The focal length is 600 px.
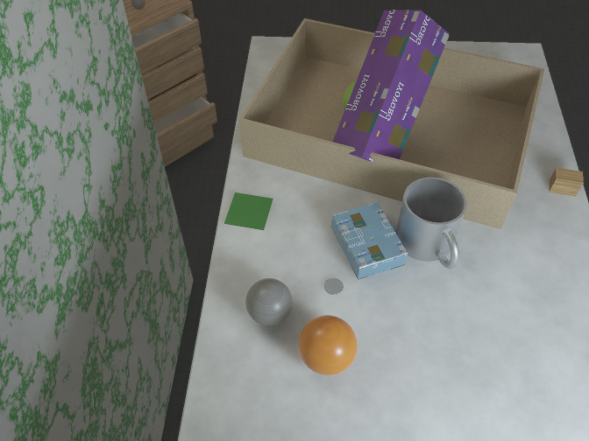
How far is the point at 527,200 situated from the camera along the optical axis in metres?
0.848

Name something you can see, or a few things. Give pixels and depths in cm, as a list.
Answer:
- tile (249, 211): 83.3 cm
- box (392, 84): 79.1 cm
- block (565, 181): 83.5 cm

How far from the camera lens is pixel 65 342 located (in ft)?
2.904

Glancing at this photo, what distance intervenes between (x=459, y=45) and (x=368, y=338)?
599 mm

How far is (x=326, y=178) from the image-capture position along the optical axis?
87.0 centimetres

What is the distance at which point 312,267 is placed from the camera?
0.780 metres

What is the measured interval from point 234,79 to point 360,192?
1.643 metres

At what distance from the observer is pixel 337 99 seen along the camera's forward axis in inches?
38.38

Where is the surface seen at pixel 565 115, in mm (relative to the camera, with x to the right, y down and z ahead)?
(989, -383, 2237)

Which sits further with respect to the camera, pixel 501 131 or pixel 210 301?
pixel 501 131

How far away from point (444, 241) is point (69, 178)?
53.9 centimetres

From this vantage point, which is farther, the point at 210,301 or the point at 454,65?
the point at 454,65

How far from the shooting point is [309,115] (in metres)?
0.951

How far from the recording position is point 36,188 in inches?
30.22

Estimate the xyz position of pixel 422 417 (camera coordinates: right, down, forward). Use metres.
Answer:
(0.139, 0.216, 0.660)

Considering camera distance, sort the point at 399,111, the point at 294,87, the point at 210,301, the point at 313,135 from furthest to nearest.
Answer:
the point at 294,87, the point at 313,135, the point at 399,111, the point at 210,301

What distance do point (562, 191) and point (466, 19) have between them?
1976mm

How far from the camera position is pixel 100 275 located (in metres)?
1.017
